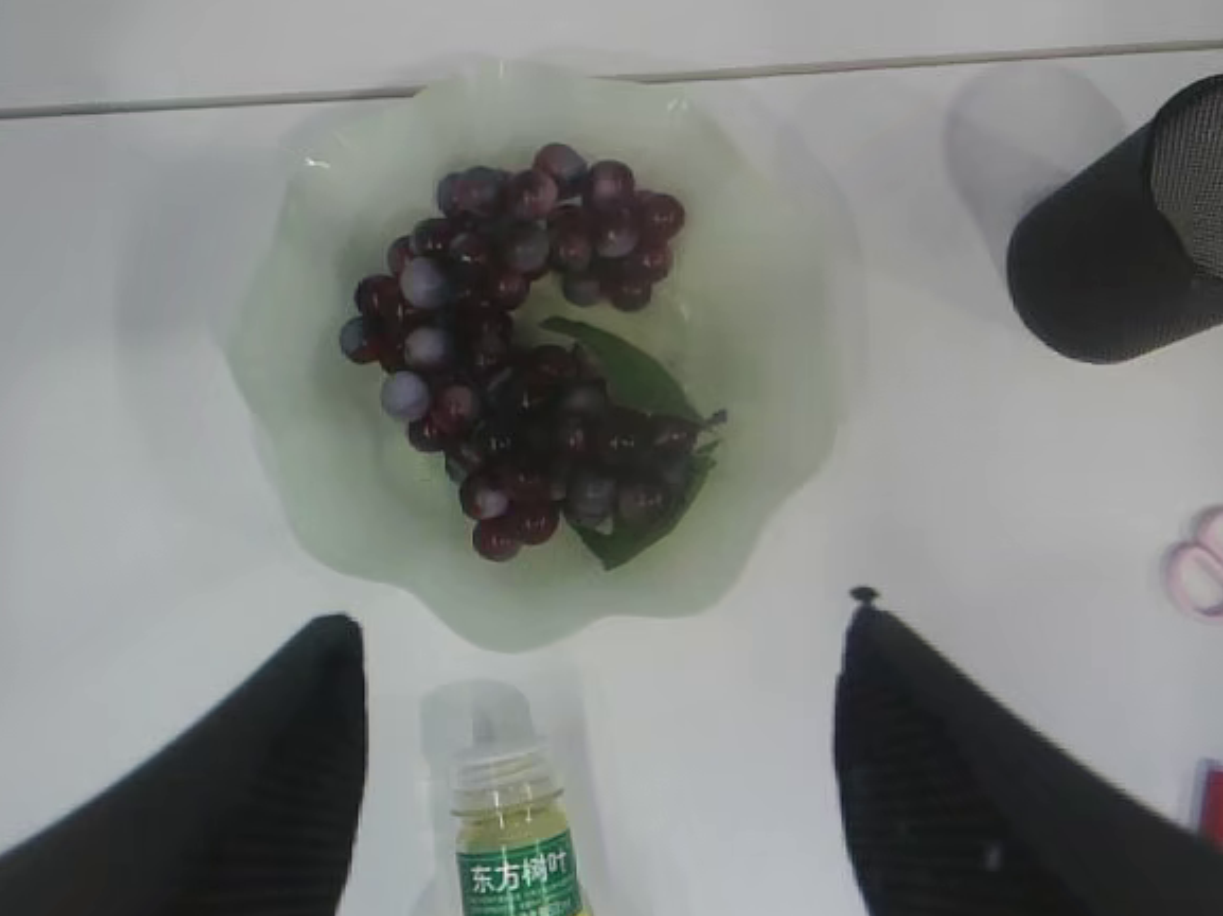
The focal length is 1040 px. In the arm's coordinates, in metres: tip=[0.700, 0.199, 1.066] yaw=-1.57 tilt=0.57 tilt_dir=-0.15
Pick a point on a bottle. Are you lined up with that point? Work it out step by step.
Bottle: pixel (513, 844)
Spot straight below the gripper: (523, 639)
Offset right in the picture: about -0.002 m
Offset up in the picture: about -0.067 m
Picture right, in the arm's axes = (cos(yaw), sin(yaw)) = (cos(-1.57), sin(-1.57)) = (0.001, -1.000)
Picture up, in the arm's axes = (-sin(yaw), cos(yaw)) = (1.000, 0.001)
Move = offset right * picture right + offset up * picture up = -0.002 * (0.001, -1.000) + (-0.067) * (1.000, 0.001) = (-0.067, 0.002) m
Goal = tip + move = (0.700, 0.199) + (-0.067, 0.002) = (0.633, 0.201) m
Distance to move = sqrt((-0.067)^2 + 0.002^2) = 0.067 m
Lined up (within 0.02 m)? 0.067 >= 0.02, so no
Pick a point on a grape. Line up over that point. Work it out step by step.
Grape: pixel (424, 283)
Spot straight below the gripper: (523, 639)
Offset right in the picture: about -0.038 m
Offset up in the picture: about 0.123 m
Picture right, in the arm's axes = (cos(yaw), sin(yaw)) = (cos(-1.57), sin(-1.57)) = (0.001, -1.000)
Picture up, in the arm's axes = (-sin(yaw), cos(yaw)) = (1.000, 0.001)
Move = offset right * picture right + offset up * picture up = -0.038 * (0.001, -1.000) + 0.123 * (1.000, 0.001) = (0.123, 0.038) m
Goal = tip + move = (0.700, 0.199) + (0.123, 0.038) = (0.823, 0.237) m
Distance to move = sqrt(0.123^2 + 0.038^2) = 0.129 m
Lined up before the move (within 0.02 m)? 0.129 >= 0.02, so no
